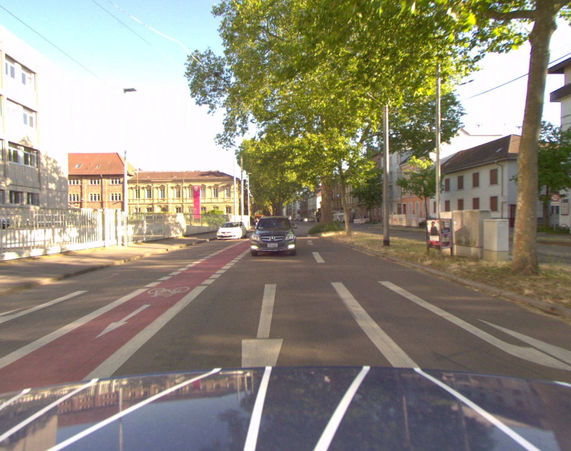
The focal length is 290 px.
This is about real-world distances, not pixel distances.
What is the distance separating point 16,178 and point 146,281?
3470cm

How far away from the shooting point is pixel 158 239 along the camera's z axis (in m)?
19.5

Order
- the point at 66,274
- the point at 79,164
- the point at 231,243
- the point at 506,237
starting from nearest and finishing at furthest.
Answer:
the point at 506,237 → the point at 66,274 → the point at 231,243 → the point at 79,164

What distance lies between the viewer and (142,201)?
6173 centimetres

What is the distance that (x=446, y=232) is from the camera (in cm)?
880

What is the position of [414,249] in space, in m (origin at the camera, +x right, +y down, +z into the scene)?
(5.66, 1.08, 13.19)

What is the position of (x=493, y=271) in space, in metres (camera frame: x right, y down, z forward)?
(5.29, 1.17, 7.77)

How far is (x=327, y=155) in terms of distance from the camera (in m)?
15.5

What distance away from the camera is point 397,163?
59.9 m

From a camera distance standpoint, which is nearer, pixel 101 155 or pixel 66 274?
pixel 66 274

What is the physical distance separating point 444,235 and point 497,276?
2047 mm

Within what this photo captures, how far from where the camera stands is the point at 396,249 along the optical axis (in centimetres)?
1314

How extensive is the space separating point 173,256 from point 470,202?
40369 millimetres

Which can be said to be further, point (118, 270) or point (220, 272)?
point (118, 270)

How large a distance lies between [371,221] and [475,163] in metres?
25.2

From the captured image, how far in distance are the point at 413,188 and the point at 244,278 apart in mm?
41115

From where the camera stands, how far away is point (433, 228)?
29.3 feet

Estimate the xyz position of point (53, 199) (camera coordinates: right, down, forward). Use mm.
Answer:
(-30092, -3387, 35622)

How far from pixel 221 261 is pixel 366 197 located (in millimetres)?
54996

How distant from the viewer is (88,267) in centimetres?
995

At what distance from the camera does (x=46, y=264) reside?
1002cm

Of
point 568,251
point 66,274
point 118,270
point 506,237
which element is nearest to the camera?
point 506,237

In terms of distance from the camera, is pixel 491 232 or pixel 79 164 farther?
pixel 79 164
